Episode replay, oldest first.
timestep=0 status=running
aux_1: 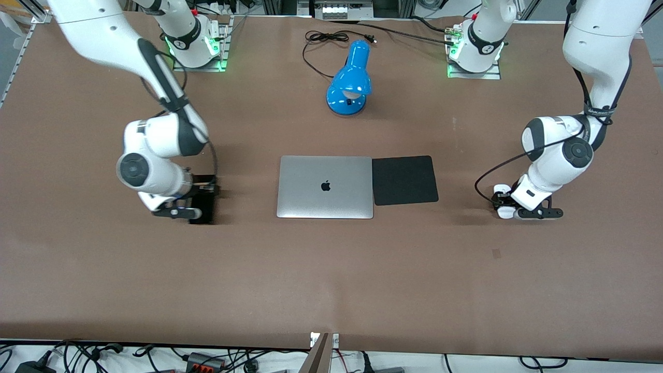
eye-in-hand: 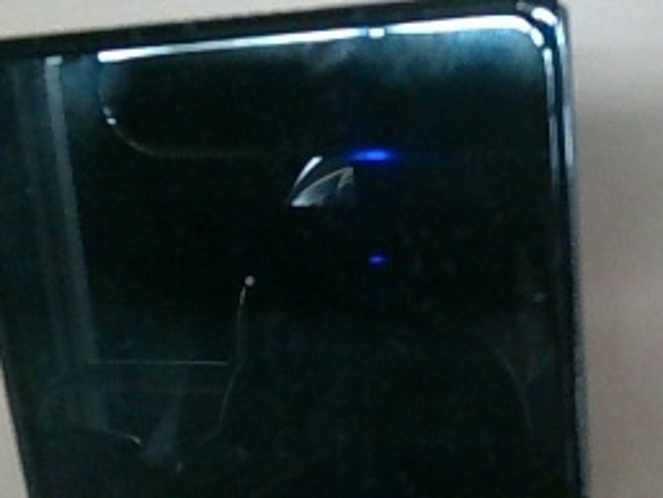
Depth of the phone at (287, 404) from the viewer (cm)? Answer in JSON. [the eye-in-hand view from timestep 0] {"estimate_cm": 12.1}
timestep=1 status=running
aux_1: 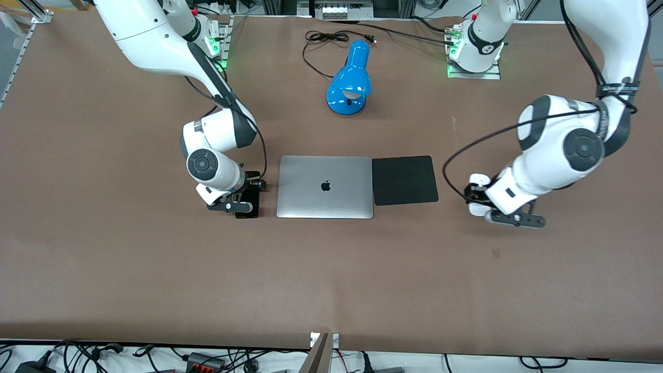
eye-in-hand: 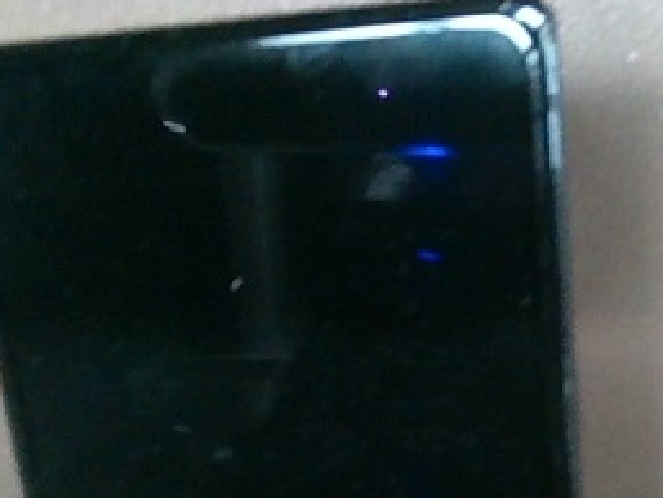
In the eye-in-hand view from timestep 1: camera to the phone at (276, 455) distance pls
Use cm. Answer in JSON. {"estimate_cm": 12.3}
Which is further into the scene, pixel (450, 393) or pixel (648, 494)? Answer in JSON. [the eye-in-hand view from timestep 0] {"estimate": "pixel (648, 494)"}
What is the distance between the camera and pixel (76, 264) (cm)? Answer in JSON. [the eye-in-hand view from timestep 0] {"estimate_cm": 12.1}
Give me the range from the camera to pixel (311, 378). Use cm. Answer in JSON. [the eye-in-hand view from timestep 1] {"estimate_cm": 12.1}
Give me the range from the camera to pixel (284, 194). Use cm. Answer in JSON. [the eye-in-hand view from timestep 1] {"estimate_cm": 11.8}
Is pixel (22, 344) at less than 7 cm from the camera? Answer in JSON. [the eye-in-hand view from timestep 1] {"estimate": false}
